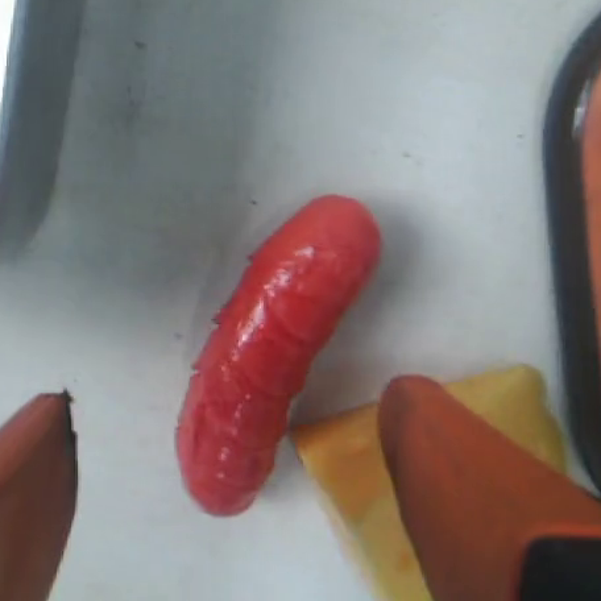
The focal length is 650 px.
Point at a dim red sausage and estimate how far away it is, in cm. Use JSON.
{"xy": [309, 270], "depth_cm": 15.4}
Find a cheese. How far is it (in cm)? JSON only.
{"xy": [339, 448], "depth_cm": 16.8}
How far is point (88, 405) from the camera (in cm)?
19.4
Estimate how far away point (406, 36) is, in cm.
16.2
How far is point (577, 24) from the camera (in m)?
0.156
